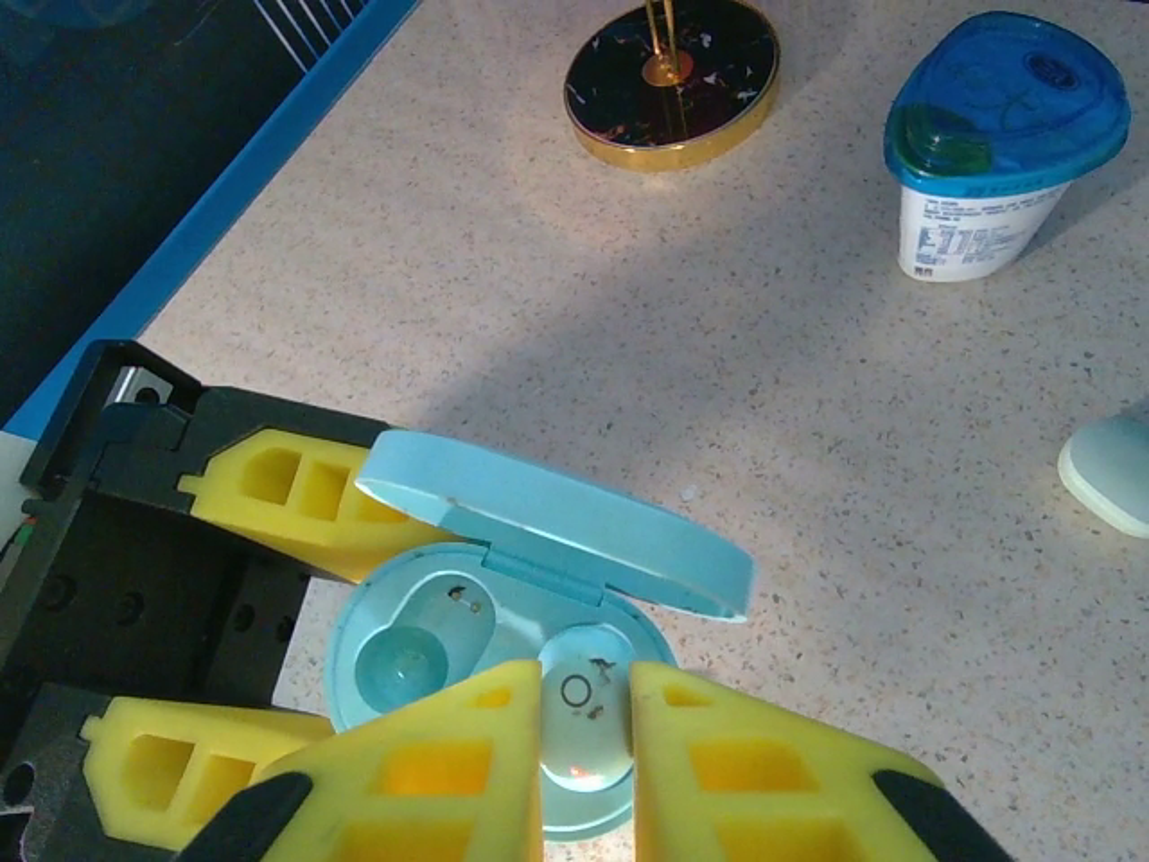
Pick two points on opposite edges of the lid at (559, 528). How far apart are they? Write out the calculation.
Physical size: about 5.6 cm
Edge pixels: (364, 463), (749, 591)
Apparent size = sqrt((749 - 364)^2 + (591 - 463)^2) = 406 px
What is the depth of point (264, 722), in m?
0.119
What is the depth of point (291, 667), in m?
0.413
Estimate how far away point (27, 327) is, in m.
0.562
